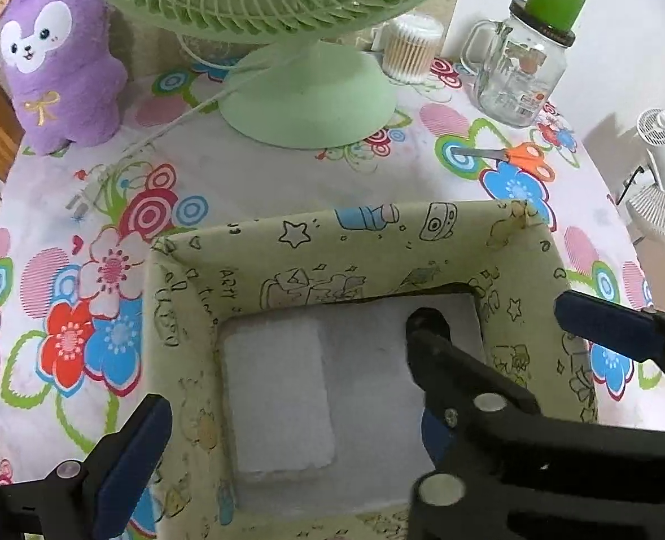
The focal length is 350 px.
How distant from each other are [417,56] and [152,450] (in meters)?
0.395

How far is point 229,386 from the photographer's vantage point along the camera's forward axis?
0.169 meters

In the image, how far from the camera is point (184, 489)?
0.346 ft

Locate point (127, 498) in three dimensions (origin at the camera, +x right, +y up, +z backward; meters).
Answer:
(-0.052, -0.058, -0.063)

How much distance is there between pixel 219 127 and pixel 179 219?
0.345 ft

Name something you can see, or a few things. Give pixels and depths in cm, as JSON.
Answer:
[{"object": "white block", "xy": [277, 390], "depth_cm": 16.9}, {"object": "green patterned storage box", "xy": [348, 232], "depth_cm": 14.7}]

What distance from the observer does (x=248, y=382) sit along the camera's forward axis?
0.170 meters

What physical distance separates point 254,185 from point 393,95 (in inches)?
7.03

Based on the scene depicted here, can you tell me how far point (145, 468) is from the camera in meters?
0.077

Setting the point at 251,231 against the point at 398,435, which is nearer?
the point at 251,231

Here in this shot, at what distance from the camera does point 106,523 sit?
5.0cm

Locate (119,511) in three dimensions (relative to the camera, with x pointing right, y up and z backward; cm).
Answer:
(-5.1, -5.9, -5.8)

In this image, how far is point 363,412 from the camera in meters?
0.198

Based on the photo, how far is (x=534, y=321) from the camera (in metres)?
0.163

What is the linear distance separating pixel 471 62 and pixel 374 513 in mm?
429

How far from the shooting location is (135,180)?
0.859 feet

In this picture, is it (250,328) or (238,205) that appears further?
(238,205)

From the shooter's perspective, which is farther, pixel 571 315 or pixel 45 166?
pixel 45 166
